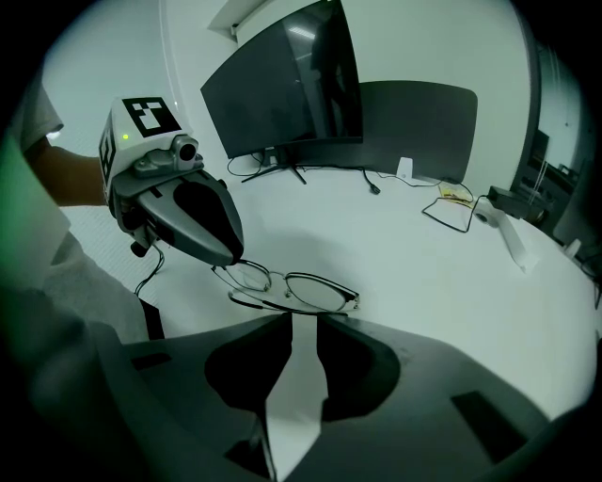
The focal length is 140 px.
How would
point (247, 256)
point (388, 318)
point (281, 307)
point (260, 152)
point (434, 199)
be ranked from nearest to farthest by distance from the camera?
1. point (388, 318)
2. point (281, 307)
3. point (247, 256)
4. point (434, 199)
5. point (260, 152)

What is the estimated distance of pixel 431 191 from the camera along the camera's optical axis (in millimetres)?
266

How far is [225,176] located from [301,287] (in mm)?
934

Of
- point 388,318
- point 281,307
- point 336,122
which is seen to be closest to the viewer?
point 388,318

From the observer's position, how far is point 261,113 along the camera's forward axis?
13.67 inches

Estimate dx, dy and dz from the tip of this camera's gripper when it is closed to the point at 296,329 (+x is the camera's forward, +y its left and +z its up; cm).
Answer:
(1.7, 0.0, -3.1)

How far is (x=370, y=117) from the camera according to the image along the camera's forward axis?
281 millimetres

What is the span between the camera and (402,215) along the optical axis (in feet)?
0.727

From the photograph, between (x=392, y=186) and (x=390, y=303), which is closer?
(x=390, y=303)

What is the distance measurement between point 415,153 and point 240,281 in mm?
477

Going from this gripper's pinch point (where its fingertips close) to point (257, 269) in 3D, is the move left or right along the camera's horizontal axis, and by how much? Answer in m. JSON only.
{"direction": "left", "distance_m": 0.058}

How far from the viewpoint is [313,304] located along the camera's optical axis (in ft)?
0.463

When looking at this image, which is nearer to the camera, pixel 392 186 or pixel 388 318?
pixel 388 318

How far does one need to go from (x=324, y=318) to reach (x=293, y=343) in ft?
0.152

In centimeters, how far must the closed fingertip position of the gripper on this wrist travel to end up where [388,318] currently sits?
9.0

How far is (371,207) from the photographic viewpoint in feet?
0.830

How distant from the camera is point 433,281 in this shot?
0.412 ft

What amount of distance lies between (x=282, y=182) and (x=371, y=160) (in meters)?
0.285

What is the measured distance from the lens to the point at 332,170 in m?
0.445

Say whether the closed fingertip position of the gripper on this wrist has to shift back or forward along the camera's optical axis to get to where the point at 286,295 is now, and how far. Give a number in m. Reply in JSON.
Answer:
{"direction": "forward", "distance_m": 0.049}

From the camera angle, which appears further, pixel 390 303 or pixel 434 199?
pixel 434 199

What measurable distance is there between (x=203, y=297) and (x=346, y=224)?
0.244 metres

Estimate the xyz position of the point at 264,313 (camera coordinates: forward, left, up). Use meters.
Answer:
(0.143, 0.042, -0.078)

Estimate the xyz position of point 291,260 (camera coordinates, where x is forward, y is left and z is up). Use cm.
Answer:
(19.2, 1.7, -2.5)

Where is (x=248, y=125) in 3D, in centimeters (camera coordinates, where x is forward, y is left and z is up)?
(40.3, 19.5, 41.3)

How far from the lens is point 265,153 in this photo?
0.587 m

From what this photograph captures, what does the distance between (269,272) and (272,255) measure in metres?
0.030
